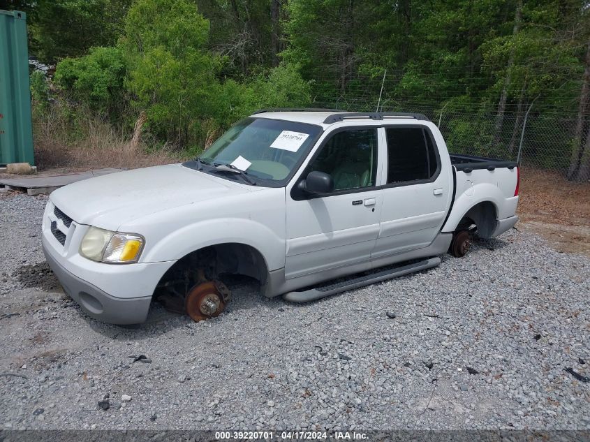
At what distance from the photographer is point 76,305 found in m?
4.51

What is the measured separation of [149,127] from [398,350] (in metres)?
11.4

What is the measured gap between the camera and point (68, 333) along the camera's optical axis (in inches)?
161

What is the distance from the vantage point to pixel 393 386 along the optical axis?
11.9ft

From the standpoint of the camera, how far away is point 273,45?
24203 millimetres

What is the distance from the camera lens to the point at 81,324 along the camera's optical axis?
4219 millimetres

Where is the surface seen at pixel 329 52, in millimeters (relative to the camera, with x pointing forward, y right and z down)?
(19938, 1336, -6570)

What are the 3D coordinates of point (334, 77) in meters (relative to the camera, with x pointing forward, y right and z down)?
(19.69, 1.51, -5.52)

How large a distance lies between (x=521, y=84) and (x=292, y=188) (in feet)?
42.0

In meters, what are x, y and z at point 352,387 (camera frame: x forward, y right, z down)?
(3.57, 0.41, 1.17)

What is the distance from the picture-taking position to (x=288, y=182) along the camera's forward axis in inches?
178

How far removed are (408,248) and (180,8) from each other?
35.6 feet

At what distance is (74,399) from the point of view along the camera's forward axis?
3283mm

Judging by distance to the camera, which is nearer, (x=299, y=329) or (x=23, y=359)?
(x=23, y=359)

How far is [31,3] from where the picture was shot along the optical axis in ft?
54.4

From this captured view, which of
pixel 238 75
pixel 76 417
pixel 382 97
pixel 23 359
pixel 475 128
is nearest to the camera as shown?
pixel 76 417

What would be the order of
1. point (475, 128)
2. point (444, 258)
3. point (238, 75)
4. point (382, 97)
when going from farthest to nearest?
point (238, 75)
point (382, 97)
point (475, 128)
point (444, 258)

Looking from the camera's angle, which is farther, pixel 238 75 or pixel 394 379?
pixel 238 75

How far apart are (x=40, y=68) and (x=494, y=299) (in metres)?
18.5

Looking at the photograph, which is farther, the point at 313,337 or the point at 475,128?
the point at 475,128

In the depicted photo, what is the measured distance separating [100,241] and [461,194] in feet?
13.6

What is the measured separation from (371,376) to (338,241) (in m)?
1.49

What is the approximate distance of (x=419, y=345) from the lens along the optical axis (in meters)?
4.21
